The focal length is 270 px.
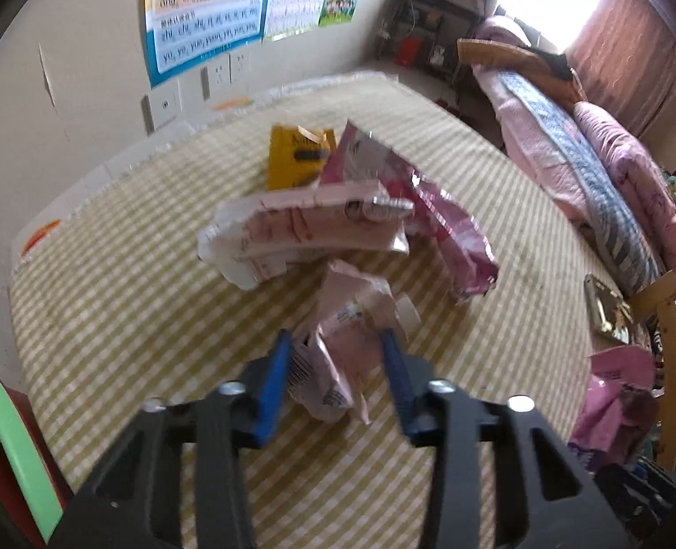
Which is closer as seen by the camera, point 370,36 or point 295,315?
point 295,315

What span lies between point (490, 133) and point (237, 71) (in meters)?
1.195

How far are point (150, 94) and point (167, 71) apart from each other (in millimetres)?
58

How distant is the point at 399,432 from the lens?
0.124 metres

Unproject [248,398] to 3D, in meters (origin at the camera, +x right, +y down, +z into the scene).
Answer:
(-0.026, 0.037, 0.071)

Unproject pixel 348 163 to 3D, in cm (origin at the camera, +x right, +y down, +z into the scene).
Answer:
(0.7, -7.4, 17.1)

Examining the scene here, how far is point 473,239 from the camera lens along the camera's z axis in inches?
5.92

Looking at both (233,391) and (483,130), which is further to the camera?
(483,130)

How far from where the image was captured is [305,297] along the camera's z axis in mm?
150

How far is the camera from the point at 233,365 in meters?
0.124

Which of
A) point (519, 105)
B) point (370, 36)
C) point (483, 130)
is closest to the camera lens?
point (519, 105)

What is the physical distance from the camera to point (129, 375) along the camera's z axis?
106 millimetres

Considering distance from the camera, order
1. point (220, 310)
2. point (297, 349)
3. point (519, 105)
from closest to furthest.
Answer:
point (297, 349) < point (220, 310) < point (519, 105)

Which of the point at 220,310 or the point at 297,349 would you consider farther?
the point at 220,310

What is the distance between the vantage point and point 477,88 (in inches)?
59.75

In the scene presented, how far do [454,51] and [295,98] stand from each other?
219.7 cm

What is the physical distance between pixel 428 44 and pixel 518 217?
2.222 m

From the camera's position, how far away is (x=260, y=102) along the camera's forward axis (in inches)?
9.30

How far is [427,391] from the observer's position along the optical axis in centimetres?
7.4

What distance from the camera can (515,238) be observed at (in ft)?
0.708

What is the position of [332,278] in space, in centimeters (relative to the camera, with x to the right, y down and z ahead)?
(-0.2, 0.2, 11.3)

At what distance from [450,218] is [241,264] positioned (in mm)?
126

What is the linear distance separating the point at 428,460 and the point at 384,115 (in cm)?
31.8
